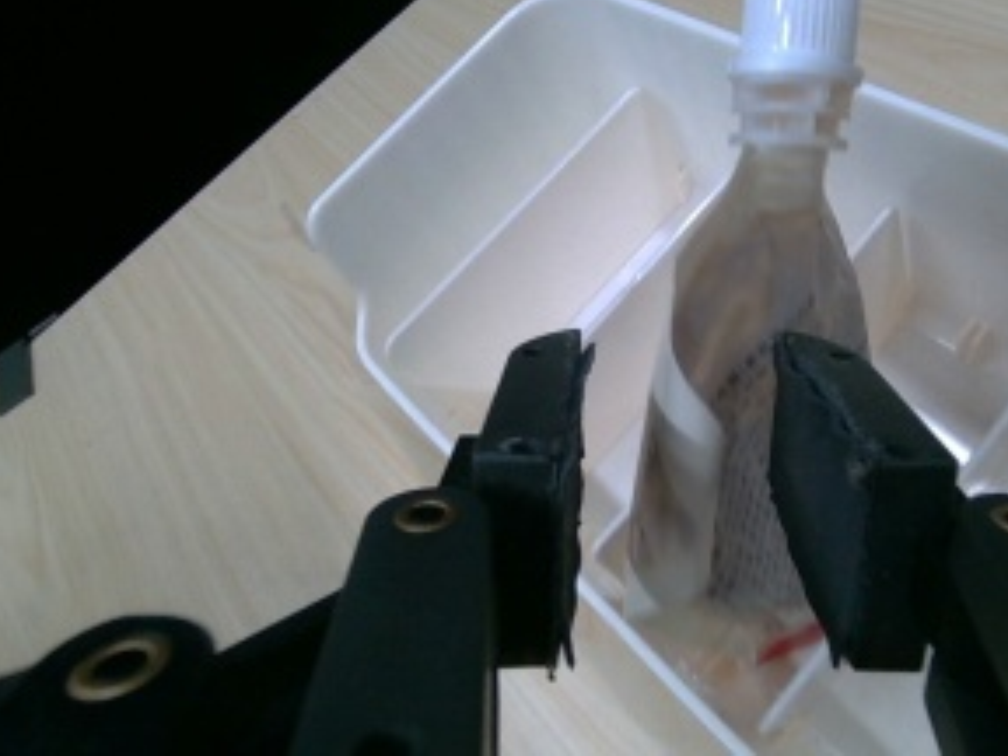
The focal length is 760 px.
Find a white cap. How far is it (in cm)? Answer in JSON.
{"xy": [799, 29], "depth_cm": 9.7}
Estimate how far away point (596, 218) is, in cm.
27.4
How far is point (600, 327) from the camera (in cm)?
22.5
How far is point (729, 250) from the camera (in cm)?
10.4
